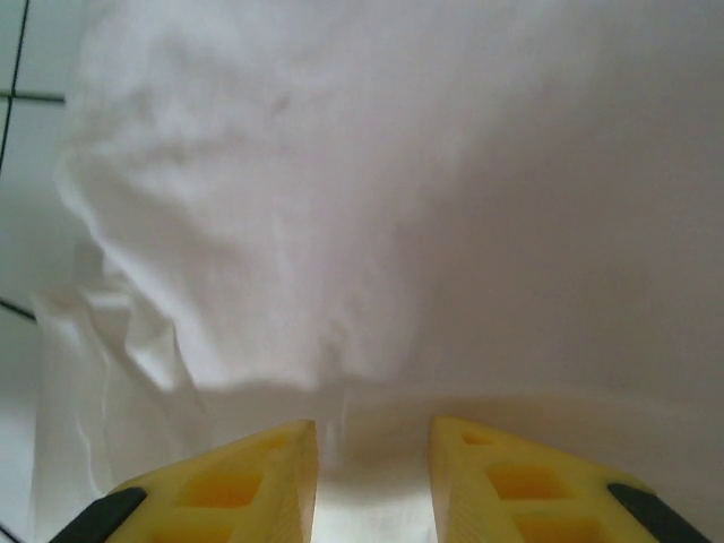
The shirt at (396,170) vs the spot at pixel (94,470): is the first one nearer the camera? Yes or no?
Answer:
yes
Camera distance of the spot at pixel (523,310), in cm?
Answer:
Close to 11.4 centimetres.
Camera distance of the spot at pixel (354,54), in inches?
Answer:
5.4 inches, roughly.
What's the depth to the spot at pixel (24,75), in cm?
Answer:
Maybe 21.7 centimetres.
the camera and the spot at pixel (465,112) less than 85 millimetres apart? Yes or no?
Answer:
no
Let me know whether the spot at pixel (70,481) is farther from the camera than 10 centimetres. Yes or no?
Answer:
yes
